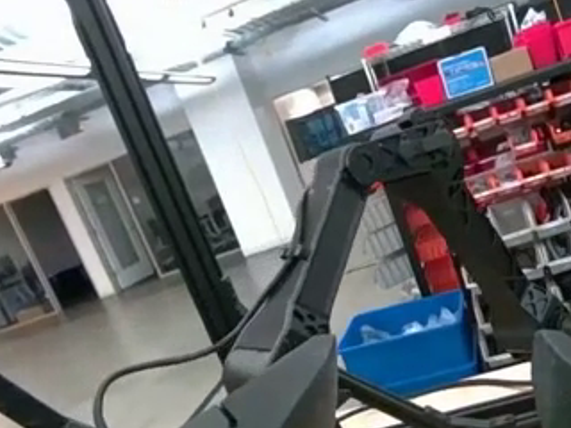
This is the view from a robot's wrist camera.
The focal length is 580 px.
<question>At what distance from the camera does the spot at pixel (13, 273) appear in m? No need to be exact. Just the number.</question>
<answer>5.8</answer>
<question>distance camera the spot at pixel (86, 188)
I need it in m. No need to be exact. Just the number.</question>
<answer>5.9</answer>
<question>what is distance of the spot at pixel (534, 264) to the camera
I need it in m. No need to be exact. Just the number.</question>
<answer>2.1</answer>
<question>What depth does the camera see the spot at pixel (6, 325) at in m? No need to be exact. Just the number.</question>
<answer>5.9</answer>
